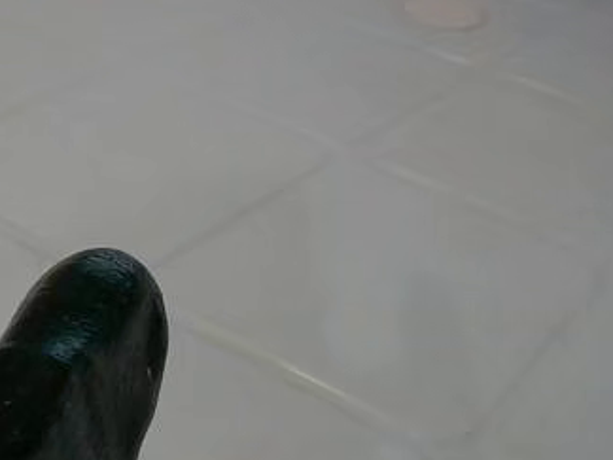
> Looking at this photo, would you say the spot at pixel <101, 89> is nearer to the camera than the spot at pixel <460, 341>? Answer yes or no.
No.
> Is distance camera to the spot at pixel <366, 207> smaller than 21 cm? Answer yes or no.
No.
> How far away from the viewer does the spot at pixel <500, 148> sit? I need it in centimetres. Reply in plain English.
Close to 31.1 cm.
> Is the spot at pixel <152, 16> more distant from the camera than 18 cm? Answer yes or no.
Yes.
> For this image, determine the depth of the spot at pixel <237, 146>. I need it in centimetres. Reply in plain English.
Its depth is about 28.9 cm.
